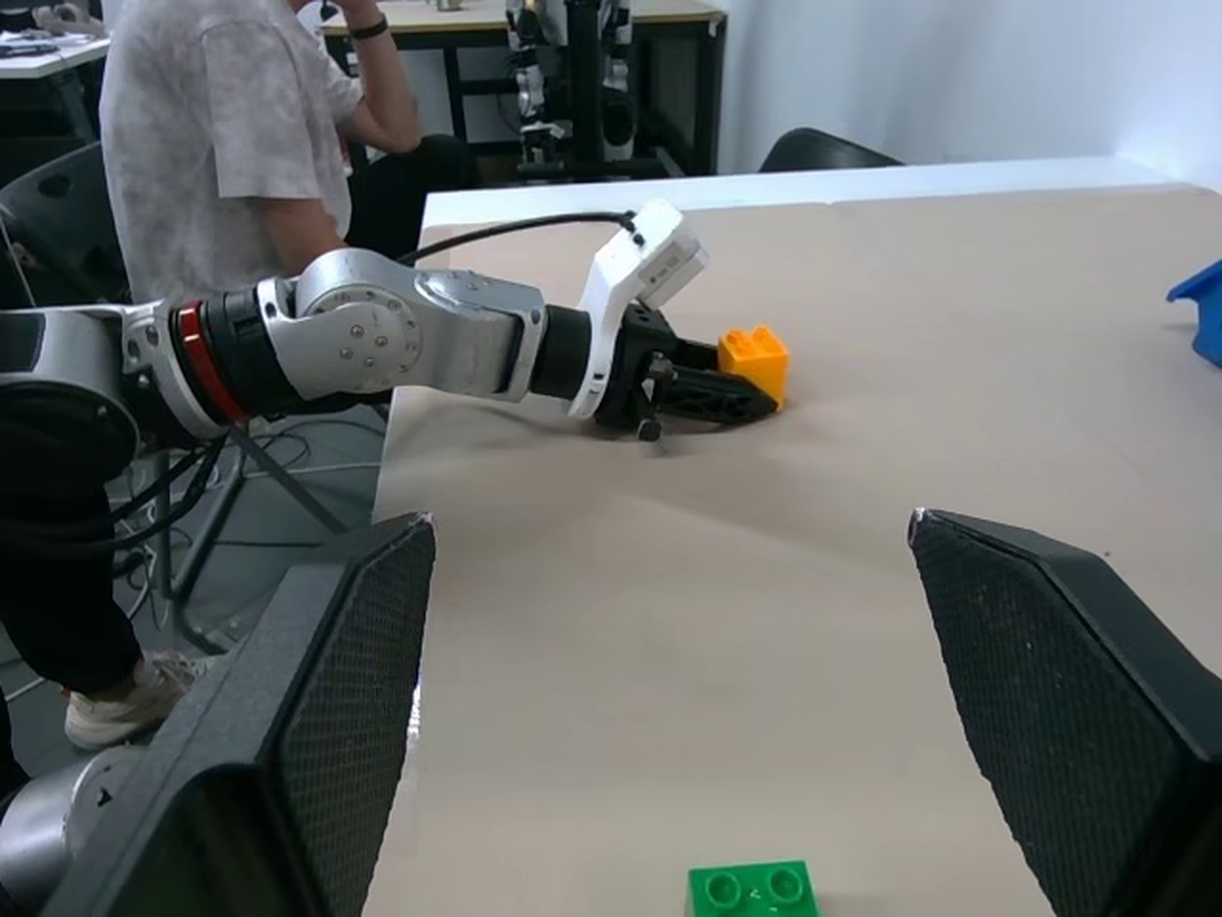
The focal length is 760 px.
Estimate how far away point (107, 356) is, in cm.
32.2
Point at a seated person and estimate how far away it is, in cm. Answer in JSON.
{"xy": [231, 117], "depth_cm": 88.5}
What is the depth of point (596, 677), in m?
0.286
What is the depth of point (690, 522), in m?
0.359
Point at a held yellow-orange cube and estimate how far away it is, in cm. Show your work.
Position in the image: (753, 358)
Edge pixels: (724, 334), (787, 378)
Size in the image = √((787 − 724)² + (378 − 334)²) = 77 px
True size ≈ 4.2 cm
Distance from the camera = focal length × true size / size in the image = 760 × 4.2 / 77 = 41.5 cm
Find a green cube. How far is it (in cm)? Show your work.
Position in the image: (753, 891)
Edge pixels: (688, 888), (812, 888)
Size in the image = 812 − 688 = 124 px
True size ≈ 3.2 cm
Distance from the camera = focal length × true size / size in the image = 760 × 3.2 / 124 = 19.6 cm
